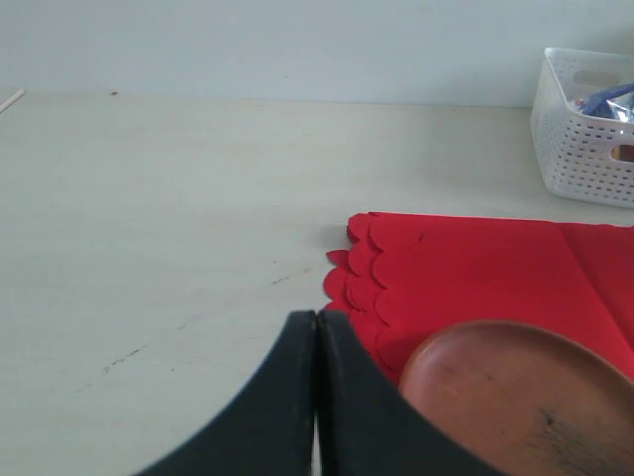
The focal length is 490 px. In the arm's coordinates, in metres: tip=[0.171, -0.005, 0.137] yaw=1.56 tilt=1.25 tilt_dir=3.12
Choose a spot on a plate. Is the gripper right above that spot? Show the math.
Plate: pixel (515, 397)
Spot straight below the gripper: below the image
Gap right in the image ≈ 0.120 m
Gap up in the image ≈ 0.083 m
Image right, in the arm's axes = (cos(yaw), sin(yaw)) = (cos(1.56), sin(1.56)) = (0.011, 1.000)
Image up, in the arm's axes = (-sin(yaw), cos(yaw)) = (-1.000, 0.011)
Move = gap right × image right + gap up × image up = 0.120 × (0.011, 1.000) + 0.083 × (-1.000, 0.011) = (-0.082, 0.121) m
Target = tip + move = (0.171, -0.005) + (-0.082, 0.121) = (0.089, 0.116) m
Length of the move = √((-0.082)² + 0.121²) = 0.146 m
Lined up (within 0.02 m)? 0.146 ≥ 0.02, so no
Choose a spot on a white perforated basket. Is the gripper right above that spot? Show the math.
White perforated basket: pixel (585, 130)
Spot straight below the gripper: below the image
Gap right in the image ≈ 0.240 m
Gap up in the image ≈ 0.312 m
Image right, in the arm's axes = (cos(yaw), sin(yaw)) = (cos(1.56), sin(1.56)) = (0.011, 1.000)
Image up, in the arm's axes = (-sin(yaw), cos(yaw)) = (-1.000, 0.011)
Move = gap right × image right + gap up × image up = 0.240 × (0.011, 1.000) + 0.312 × (-1.000, 0.011) = (-0.309, 0.243) m
Target = tip + move = (0.171, -0.005) + (-0.309, 0.243) = (-0.138, 0.238) m
Length of the move = √((-0.309)² + 0.243²) = 0.393 m
Lined up (within 0.02 m)? 0.393 ≥ 0.02, so no
